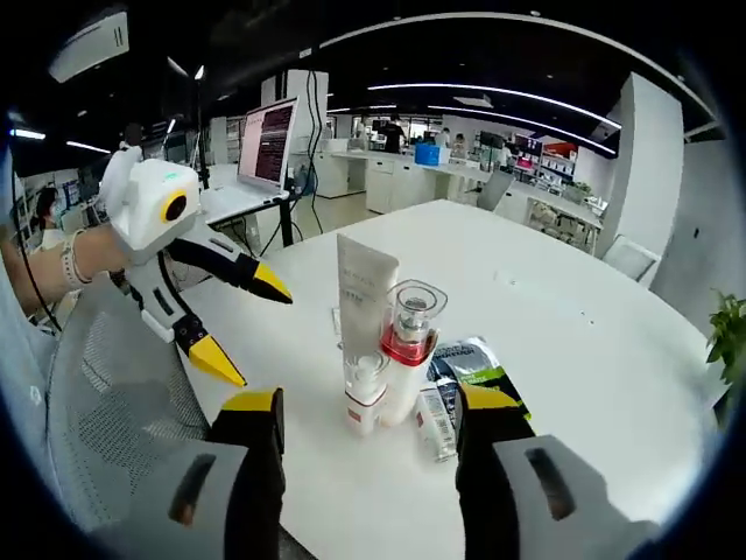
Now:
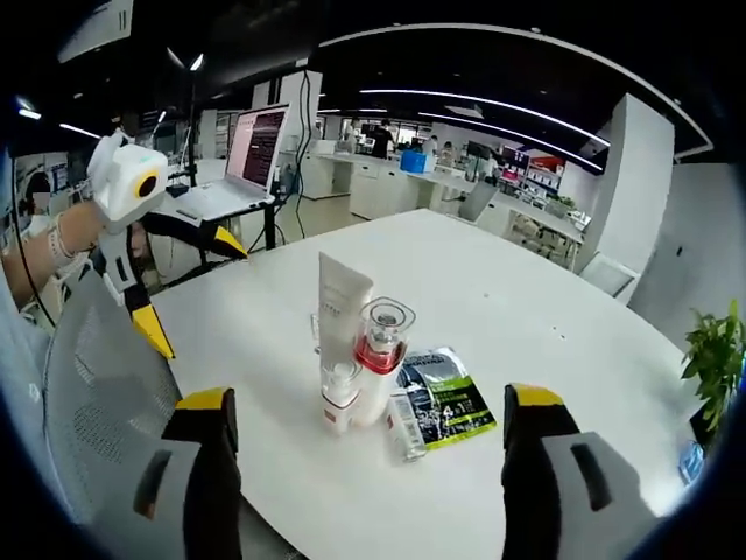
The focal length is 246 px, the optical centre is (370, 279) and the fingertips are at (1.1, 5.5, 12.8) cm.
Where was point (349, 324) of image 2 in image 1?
[373, 312]
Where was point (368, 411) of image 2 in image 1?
[396, 408]
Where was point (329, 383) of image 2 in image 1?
[353, 379]
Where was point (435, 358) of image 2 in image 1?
[464, 349]
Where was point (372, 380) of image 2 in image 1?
[400, 374]
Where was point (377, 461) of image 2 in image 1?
[405, 462]
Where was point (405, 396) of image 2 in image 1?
[435, 390]
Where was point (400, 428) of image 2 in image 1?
[431, 425]
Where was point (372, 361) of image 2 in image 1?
[401, 351]
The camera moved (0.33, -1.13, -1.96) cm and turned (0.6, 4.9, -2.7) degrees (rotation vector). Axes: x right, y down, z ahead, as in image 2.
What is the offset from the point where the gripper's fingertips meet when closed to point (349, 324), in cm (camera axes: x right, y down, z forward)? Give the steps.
In image 1: (373, 312)
Lens distortion: small
Without the rotation = (373, 312) rotated by (-0.6, -4.9, 2.7) degrees = (350, 314)
Shift in y = 314 - 324 = -10 px
Pixels from centre = 314 - 279 = 35 px
Depth = (focal length · move down - pixels from centre · move ahead) / shift = (246 · (-1.13) - 35 · (-1.96)) / (-10) = (-277.98 - (-68.6)) / (-10) = -209.38 / (-10) = 20.9 cm
Right of the camera = (x - centre x) · depth / focal length = (349 - 370) · 20.9 / 246 = -1.8 cm
Down from the camera = (y - centre y) · depth / focal length = (324 - 279) · 20.9 / 246 = 3.8 cm
From the fingertips = (right, down, depth) - fingertips = (-1.8, 3.8, 20.9) - (1.1, 5.5, 12.8) = (-2.9, -1.7, 8.1) cm
Between the fingers? no
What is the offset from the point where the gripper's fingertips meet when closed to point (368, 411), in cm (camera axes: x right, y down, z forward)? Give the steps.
In image 1: (396, 408)
Lens distortion: small
Without the rotation = (396, 408) rotated by (-0.6, -4.9, 2.7) degrees = (369, 411)
Shift in x = 369 - 368 = 1 px, too small to triangulate
Depth ≈ 22.8 cm
Right of the camera ≈ -0.2 cm
Down from the camera ≈ 13.6 cm
From the fingertips = (right, down, depth) - fingertips = (-0.2, 13.6, 22.8) - (1.1, 5.5, 12.8) = (-1.3, 8.1, 10.0) cm
Between the fingers? no
